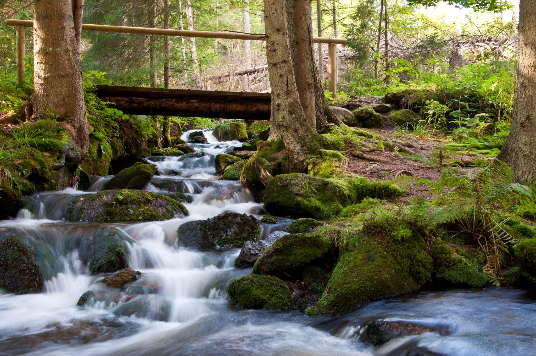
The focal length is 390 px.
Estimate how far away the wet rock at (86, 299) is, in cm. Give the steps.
Endpoints: (77, 305), (92, 291)
Real span ≈ 23.0 cm
Span in the image = √((92 − 77)² + (305 − 291)²) = 21 px
Depth = focal length × real span ÷ span in the image = 390 × 23.0 ÷ 21 = 427.1 cm
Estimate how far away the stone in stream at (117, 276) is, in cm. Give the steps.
Endpoints: (102, 282), (133, 271)
Real span ≈ 38.8 cm
Span in the image = √((133 − 102)² + (282 − 271)²) = 33 px
Depth = focal length × real span ÷ span in the image = 390 × 38.8 ÷ 33 = 458.5 cm
